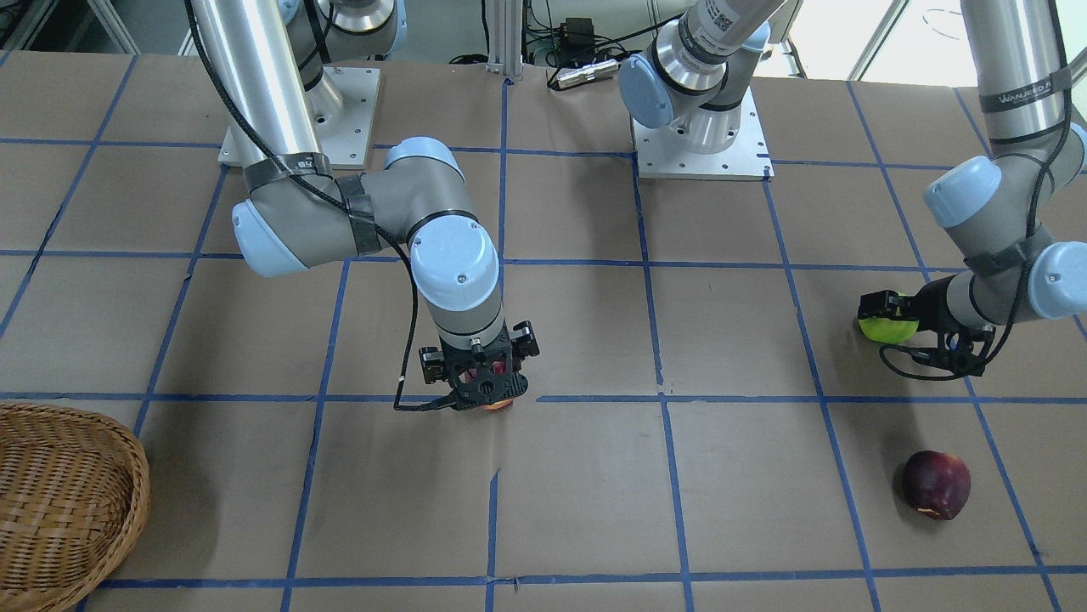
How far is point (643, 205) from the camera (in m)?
1.042
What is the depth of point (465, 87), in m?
1.168
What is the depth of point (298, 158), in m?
0.542
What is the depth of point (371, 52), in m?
0.985
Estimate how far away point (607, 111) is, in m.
1.153
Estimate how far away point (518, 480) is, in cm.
79.8
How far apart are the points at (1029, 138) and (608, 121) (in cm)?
66.5
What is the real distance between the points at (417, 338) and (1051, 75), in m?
0.838
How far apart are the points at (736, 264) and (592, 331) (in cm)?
28.2
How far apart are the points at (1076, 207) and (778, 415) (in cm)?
75.9
